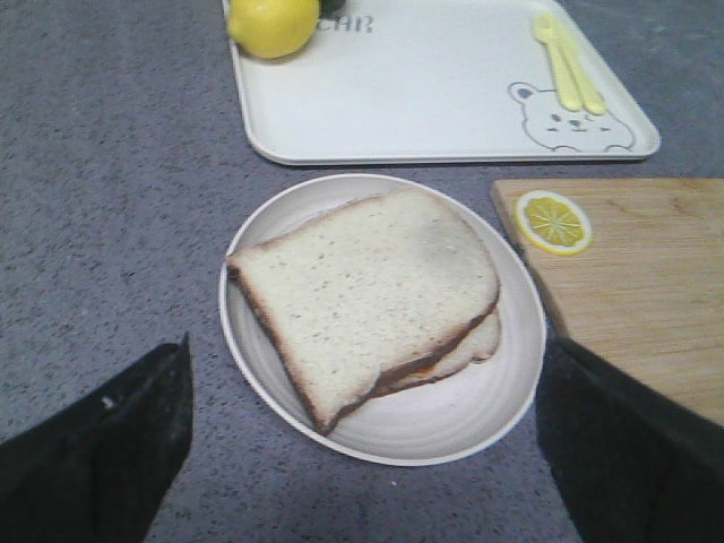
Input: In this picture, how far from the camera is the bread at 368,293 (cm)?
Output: Around 31.0 centimetres.
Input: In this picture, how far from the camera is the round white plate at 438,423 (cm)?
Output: Around 31.8 centimetres.
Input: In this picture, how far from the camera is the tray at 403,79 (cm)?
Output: Around 51.0 centimetres.
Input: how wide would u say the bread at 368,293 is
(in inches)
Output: Around 5.4 inches.
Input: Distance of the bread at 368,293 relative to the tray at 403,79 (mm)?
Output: Around 271 millimetres.
